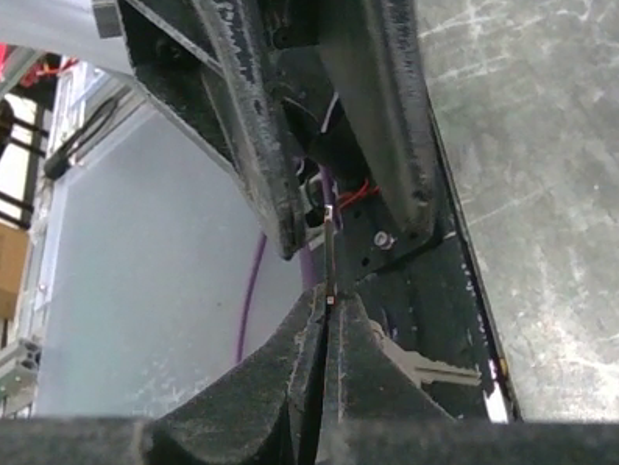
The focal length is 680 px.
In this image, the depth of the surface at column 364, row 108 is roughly 146 mm.
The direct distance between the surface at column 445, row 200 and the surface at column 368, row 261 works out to 67 mm.
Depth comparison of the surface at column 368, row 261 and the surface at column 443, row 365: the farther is the surface at column 368, row 261.
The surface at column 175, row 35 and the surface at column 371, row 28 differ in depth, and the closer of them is the surface at column 371, row 28.
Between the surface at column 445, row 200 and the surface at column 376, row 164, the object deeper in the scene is the surface at column 445, row 200.
